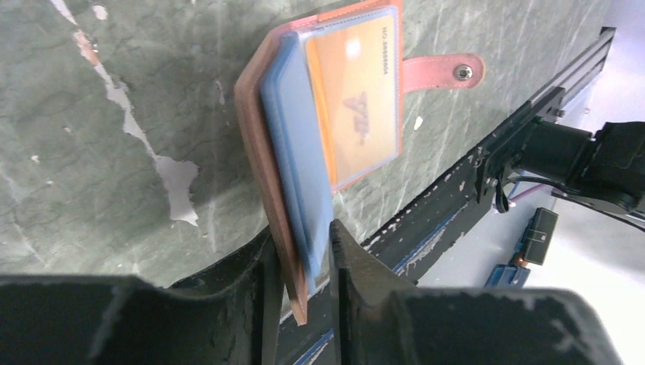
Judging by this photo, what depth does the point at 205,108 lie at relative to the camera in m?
0.14

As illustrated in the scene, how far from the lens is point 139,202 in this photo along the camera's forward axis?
136 millimetres

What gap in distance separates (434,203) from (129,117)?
0.28 metres

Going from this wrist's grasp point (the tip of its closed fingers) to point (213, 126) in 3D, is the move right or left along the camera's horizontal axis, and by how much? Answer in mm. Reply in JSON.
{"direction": "left", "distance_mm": 41}

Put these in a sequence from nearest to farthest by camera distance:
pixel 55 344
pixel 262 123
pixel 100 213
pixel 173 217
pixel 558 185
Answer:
1. pixel 55 344
2. pixel 262 123
3. pixel 100 213
4. pixel 173 217
5. pixel 558 185

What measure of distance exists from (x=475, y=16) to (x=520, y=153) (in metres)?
0.20

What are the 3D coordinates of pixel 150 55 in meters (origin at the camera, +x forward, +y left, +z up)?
(0.117, 0.062, 0.047)

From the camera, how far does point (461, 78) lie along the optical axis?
0.20m

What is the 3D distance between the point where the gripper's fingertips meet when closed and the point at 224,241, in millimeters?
52

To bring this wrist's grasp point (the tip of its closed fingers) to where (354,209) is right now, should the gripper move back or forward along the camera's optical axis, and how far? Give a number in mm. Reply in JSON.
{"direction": "forward", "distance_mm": 89}

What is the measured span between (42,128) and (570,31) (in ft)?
1.66

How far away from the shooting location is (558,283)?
2.887ft

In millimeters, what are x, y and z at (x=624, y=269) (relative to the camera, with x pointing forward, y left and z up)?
(828, -773, -216)

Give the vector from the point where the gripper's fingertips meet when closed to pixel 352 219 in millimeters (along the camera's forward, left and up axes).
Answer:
(92, -29, -8)

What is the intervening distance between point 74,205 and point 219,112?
0.07 meters

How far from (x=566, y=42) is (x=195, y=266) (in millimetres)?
477

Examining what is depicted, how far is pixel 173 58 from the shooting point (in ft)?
0.40

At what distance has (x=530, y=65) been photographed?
0.35 metres

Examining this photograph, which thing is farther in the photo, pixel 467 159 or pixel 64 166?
pixel 467 159

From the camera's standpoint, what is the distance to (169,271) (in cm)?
15.8

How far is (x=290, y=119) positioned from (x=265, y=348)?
7.3 centimetres

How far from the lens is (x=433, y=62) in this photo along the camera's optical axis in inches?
7.93

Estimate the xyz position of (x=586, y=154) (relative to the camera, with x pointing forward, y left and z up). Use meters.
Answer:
(0.341, -0.279, 0.031)

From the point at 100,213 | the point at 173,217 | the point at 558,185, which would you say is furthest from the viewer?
the point at 558,185

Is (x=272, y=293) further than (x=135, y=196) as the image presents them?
No

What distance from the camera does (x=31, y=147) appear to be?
0.347ft

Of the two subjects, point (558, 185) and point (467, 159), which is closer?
point (467, 159)
